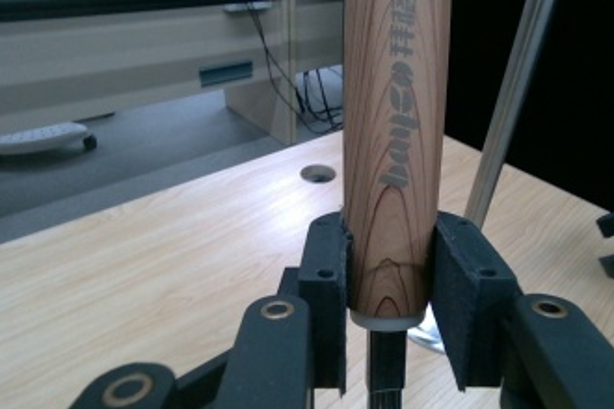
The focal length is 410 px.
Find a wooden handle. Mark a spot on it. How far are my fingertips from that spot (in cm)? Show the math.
Where the fingertips would meet: pixel (381, 249), depth ≈ 11.4 cm
Wooden handle: pixel (397, 30), depth ≈ 8.6 cm
Forward = object depth − fingertip depth = 8.6 − 11.4 = -2.8 cm
Right of the fingertips ≈ 0.1 cm
Down from the fingertips ≈ -4.9 cm
Straight-line distance = √(forward² + right² + down²) = √((-2.8)² + 0.1² + (-4.9)²) = 5.6 cm
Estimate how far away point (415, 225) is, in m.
0.09
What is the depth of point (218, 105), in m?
2.10
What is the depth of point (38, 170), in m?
1.55
